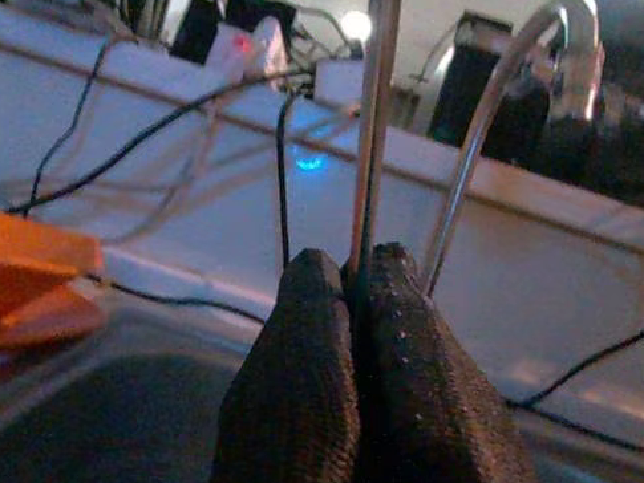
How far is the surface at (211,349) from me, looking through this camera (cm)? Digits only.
43.9

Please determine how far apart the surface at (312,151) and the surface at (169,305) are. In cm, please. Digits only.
20.0

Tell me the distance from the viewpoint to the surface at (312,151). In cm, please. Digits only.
51.3

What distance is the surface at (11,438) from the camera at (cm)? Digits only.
24.2

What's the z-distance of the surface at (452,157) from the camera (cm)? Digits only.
49.4

